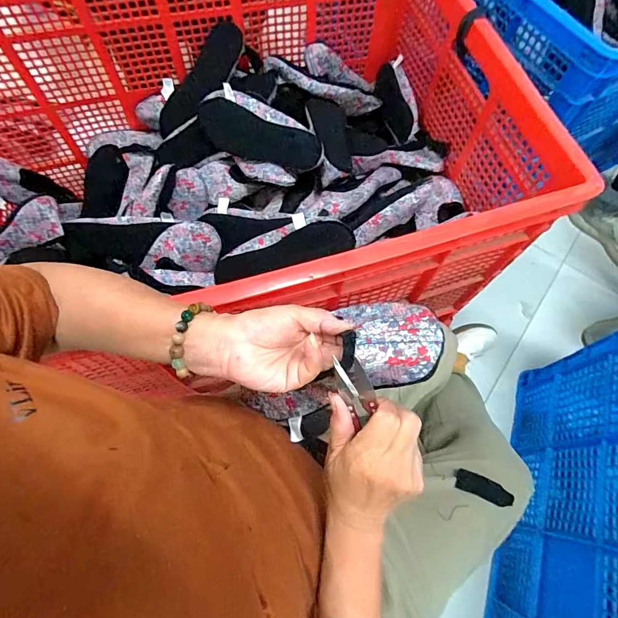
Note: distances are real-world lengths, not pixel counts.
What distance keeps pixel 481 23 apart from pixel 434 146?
22.2 centimetres

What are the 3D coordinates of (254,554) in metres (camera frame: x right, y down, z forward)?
(-0.037, 0.170, 0.261)

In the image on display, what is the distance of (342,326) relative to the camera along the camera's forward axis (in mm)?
317

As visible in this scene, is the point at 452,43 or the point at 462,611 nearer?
the point at 452,43

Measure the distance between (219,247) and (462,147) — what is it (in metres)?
0.519

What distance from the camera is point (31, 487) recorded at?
0.195 meters

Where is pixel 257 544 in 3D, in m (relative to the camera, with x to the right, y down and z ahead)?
(-0.036, 0.169, 0.269)

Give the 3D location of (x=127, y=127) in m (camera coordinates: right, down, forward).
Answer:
(-0.433, -0.432, 0.927)

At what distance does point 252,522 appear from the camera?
279 millimetres

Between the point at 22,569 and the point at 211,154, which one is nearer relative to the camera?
the point at 22,569

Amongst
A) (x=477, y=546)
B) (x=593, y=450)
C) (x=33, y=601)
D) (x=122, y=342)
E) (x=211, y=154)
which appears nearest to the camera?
(x=33, y=601)

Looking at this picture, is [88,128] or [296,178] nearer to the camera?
[296,178]

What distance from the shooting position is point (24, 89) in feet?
2.623

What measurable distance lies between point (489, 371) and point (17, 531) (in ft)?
3.245

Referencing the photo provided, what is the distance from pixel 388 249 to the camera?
454 millimetres

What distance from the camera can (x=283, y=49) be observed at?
890mm

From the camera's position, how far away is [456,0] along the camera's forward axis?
2.754 feet

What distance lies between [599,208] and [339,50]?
0.862 m

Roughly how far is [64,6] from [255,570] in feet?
3.061

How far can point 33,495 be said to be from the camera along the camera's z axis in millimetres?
194

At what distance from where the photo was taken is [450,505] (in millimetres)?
479

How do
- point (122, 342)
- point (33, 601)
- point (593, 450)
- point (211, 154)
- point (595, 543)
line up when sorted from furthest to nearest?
point (211, 154), point (593, 450), point (595, 543), point (122, 342), point (33, 601)

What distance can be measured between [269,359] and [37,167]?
3.157ft
